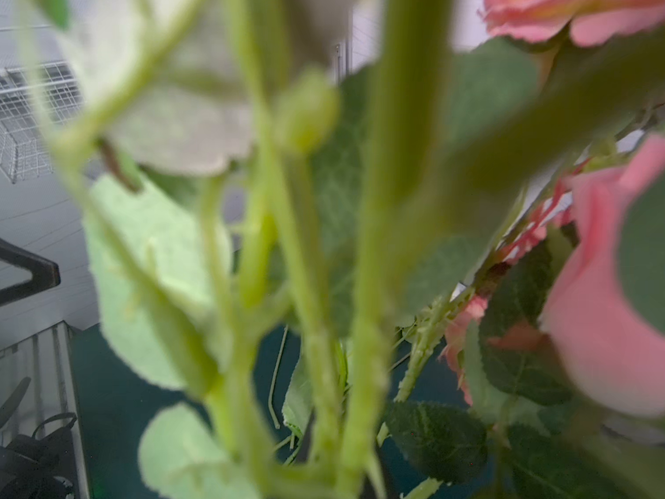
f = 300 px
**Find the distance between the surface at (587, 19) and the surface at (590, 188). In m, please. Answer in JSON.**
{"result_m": 0.048}

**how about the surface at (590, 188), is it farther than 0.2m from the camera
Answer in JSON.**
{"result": false}

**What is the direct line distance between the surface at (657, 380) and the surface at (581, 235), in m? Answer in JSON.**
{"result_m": 0.032}

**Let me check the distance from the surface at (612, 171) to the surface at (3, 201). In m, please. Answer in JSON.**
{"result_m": 0.716}

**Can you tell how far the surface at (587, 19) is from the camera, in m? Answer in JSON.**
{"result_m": 0.083}

